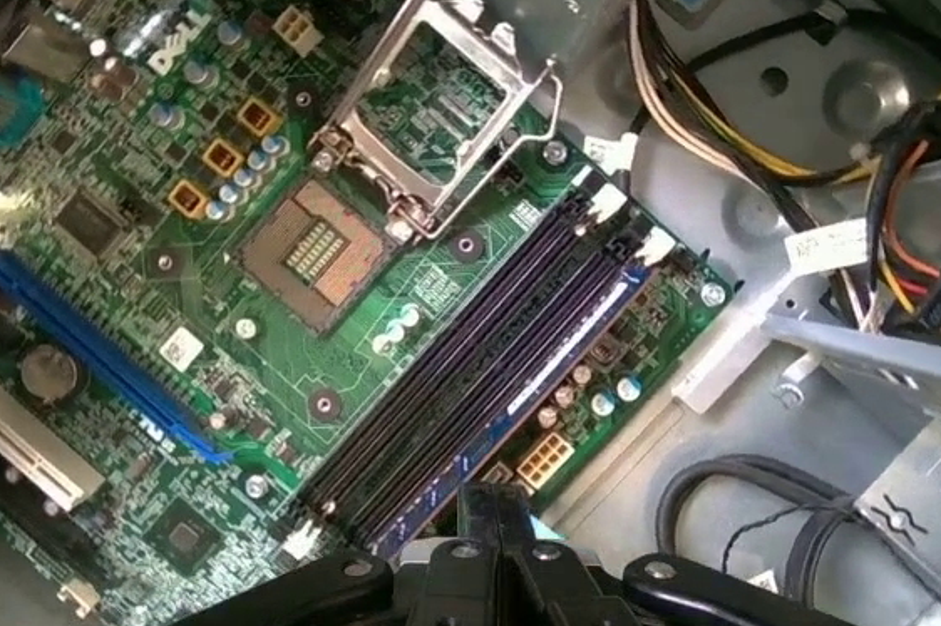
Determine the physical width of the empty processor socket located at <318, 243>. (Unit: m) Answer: Around 0.040 meters, I'd say.
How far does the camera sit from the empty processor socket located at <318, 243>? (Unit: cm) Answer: The depth is 23.0 centimeters.
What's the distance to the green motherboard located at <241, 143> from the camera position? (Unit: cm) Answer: Estimated at 22.9 centimeters.
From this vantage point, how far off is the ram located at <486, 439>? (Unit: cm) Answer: 20.5 centimeters.
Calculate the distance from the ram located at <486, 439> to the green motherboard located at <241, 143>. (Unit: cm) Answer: 13.1 centimeters or so.
